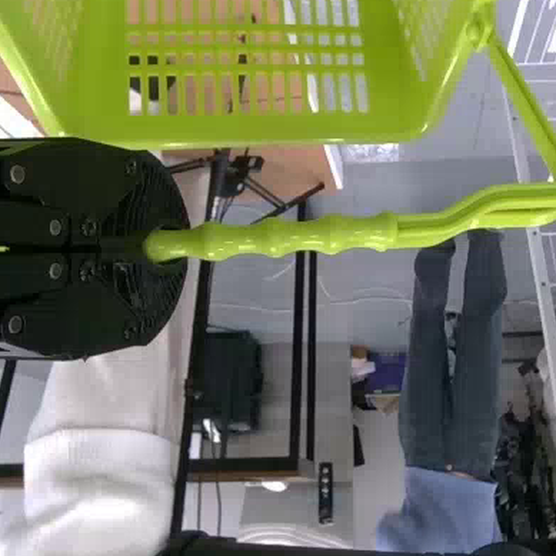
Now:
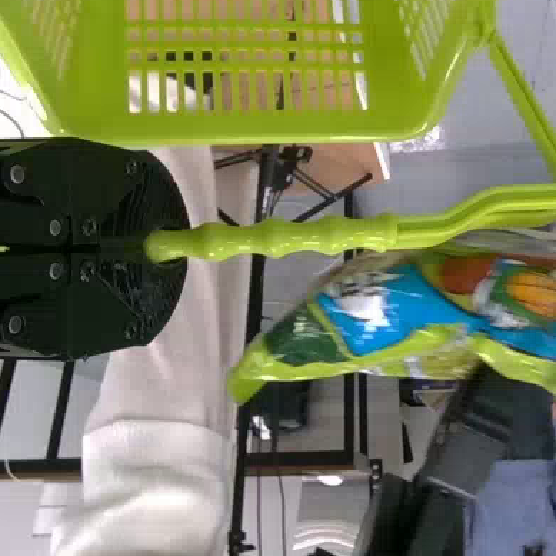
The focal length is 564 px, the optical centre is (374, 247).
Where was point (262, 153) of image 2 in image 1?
[213, 161]
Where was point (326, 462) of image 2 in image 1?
[270, 468]
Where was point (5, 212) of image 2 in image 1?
on the gripper
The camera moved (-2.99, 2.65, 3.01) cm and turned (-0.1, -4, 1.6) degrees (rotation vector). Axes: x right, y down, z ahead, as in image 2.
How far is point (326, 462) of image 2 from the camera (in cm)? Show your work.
In image 1: (270, 468)
Lens distortion: small
Without the rotation = (270, 468) rotated by (0.1, 4, -1.6) degrees = (316, 467)
Parallax in x = 316 - 326 = -10 px
Pixels from centre = 316 - 374 = -58 px
Depth = (focal length · move right - pixels from centre · move ahead) / parallax = (564 · (-2.99) - (-58) · 3.01) / (-10) = (-1686.36 - (-174.58)) / (-10) = -1511.78 / (-10) = 151.2 cm
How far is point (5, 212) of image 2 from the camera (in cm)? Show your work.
In image 1: it moves with the camera, so can't triangulate
Depth by eye ≈ 12.4 cm
